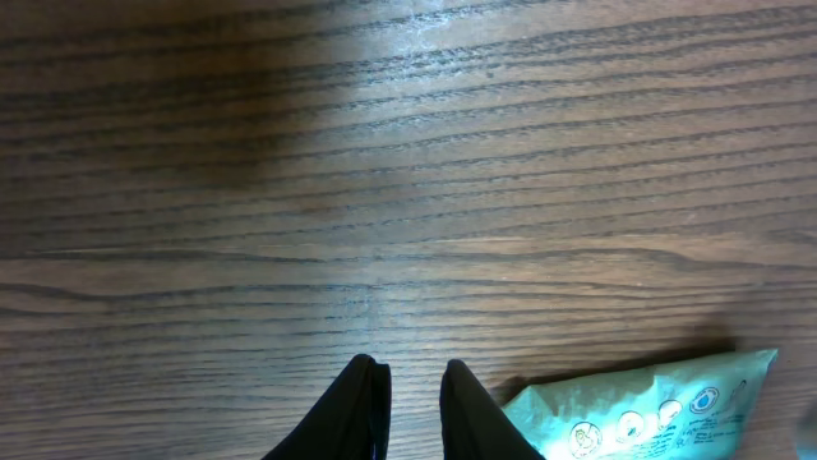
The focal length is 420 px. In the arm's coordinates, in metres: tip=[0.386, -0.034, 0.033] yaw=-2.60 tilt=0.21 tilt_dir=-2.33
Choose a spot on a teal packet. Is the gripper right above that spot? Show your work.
Teal packet: pixel (665, 410)
Where the gripper would land: (381, 286)
Gap right in the image ~ 0.115 m
Gap up in the image ~ -0.065 m
Image right, in the arm's axes = (cos(yaw), sin(yaw)) = (cos(-2.60), sin(-2.60)) = (-0.857, -0.516)
Image up, in the arm's axes = (-sin(yaw), cos(yaw)) = (0.516, -0.857)
Move = gap right * image right + gap up * image up = 0.115 * (-0.857, -0.516) + (-0.065) * (0.516, -0.857) = (-0.132, -0.004) m
Target = tip + move = (0.386, -0.034) + (-0.132, -0.004) = (0.254, -0.038) m
Distance to move = sqrt((-0.132)**2 + (-0.004)**2) = 0.132 m
Lined up (within 0.02 m)? 0.132 >= 0.02, so no
